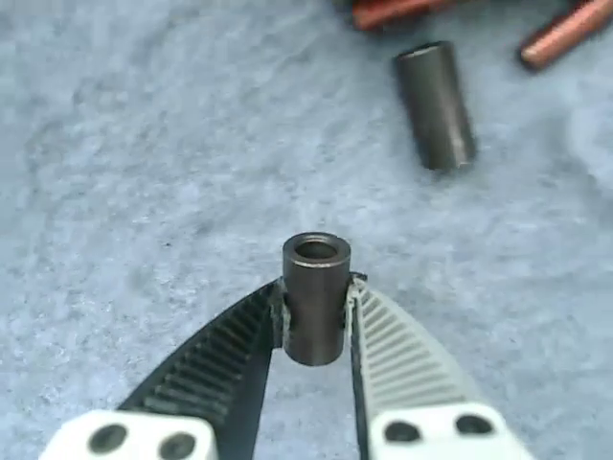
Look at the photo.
<question>which one is more distant pixel [52, 364] or pixel [381, 136]</question>
<answer>Pixel [52, 364].</answer>
<question>depth from camera for pixel [416, 165]
Measure in m. A rough figure will do.</question>
<answer>0.14 m.</answer>
<question>Can you tell how far pixel [509, 348] is from the camera, in m? A rough figure will do.</question>
<answer>0.16 m.</answer>
<question>Give the 3D distance separating pixel [15, 57] and pixel [280, 443]. Measure in m. A rough figure will do.</question>
<answer>0.18 m.</answer>
<question>Give me the depth of pixel [177, 382]. Measure in m. A rough figure will do.</question>
<answer>0.09 m.</answer>
